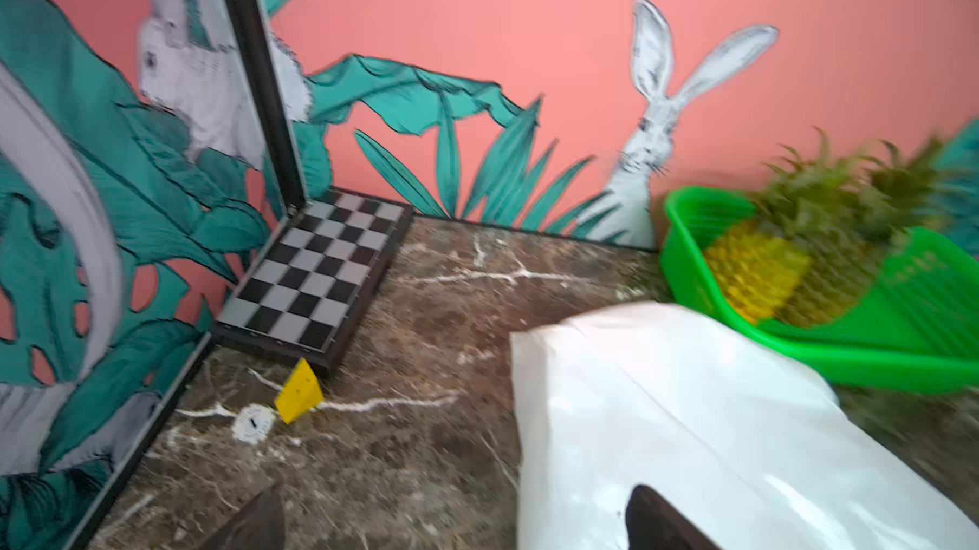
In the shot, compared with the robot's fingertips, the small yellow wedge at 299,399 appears higher.
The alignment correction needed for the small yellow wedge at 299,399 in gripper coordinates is 14.7 cm to the left and 15.7 cm down.
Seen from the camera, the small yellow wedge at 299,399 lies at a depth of 35.6 cm.
